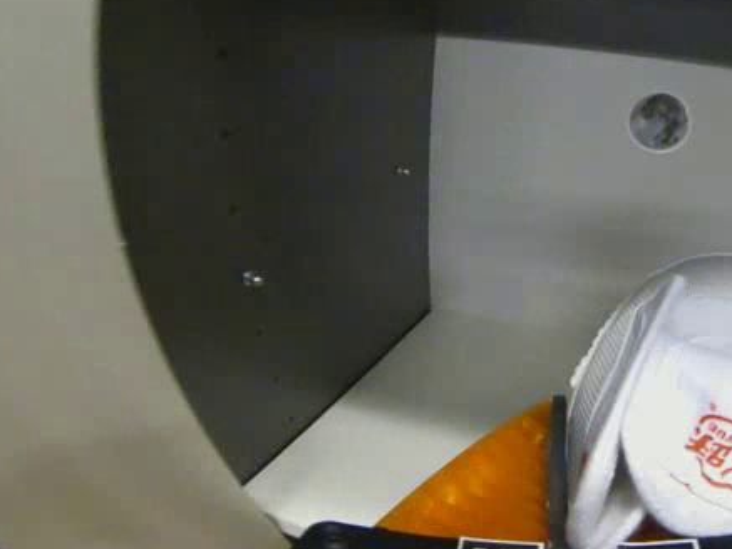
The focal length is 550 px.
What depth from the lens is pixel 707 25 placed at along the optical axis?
0.238m

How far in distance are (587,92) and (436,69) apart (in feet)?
0.358

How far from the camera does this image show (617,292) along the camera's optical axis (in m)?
0.386

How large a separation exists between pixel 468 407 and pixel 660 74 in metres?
0.259

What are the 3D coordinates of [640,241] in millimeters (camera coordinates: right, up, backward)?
(198, 23, -351)

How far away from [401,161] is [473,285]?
0.145m

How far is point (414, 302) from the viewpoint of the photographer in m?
0.402

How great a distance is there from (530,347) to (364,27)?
26.1cm

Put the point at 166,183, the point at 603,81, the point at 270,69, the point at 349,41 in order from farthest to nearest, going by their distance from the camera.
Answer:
the point at 603,81 > the point at 349,41 > the point at 270,69 > the point at 166,183

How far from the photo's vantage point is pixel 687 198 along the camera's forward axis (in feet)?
1.027

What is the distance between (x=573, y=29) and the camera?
0.929ft

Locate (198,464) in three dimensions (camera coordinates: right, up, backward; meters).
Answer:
(-0.072, -0.083, -0.190)

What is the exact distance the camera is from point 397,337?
379 mm

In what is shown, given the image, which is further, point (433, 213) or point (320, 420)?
point (433, 213)

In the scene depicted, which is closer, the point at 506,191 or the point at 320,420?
the point at 320,420

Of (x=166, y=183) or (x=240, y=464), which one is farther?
(x=240, y=464)

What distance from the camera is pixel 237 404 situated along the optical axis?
21.6 cm

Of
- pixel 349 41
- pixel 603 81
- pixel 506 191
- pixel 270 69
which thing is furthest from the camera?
pixel 506 191

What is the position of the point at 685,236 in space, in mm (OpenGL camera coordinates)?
(225, 25, -330)

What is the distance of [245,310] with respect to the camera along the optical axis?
0.719 ft

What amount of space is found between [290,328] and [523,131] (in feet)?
0.723

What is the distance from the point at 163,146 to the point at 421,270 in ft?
0.894

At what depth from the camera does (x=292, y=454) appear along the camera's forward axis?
24.5cm
